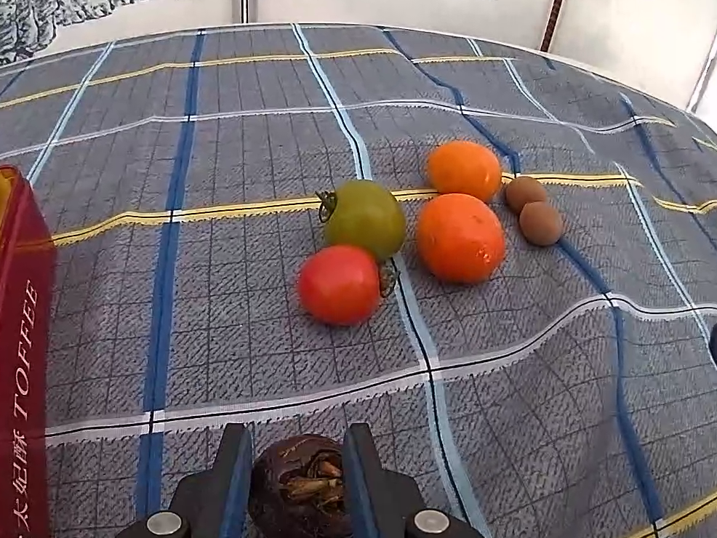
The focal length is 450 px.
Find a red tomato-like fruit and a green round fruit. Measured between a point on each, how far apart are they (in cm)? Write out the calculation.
Red tomato-like fruit: pixel (338, 284), depth ≈ 16.3 cm
Green round fruit: pixel (363, 215), depth ≈ 17.7 cm
Difference in the image plane ≈ 3.2 cm
Depth difference = 17.7 - 16.3 = 1.4 cm
Distance = √(difference in the image plane² + depth difference²) = √(3.2² + 1.4²) = 3.5 cm
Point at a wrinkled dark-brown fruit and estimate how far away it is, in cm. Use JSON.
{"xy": [298, 510], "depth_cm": 11.2}
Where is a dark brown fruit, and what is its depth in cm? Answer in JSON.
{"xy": [524, 189], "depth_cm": 21.7}
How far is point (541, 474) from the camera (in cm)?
11.9
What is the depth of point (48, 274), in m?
0.182
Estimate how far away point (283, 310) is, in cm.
18.3
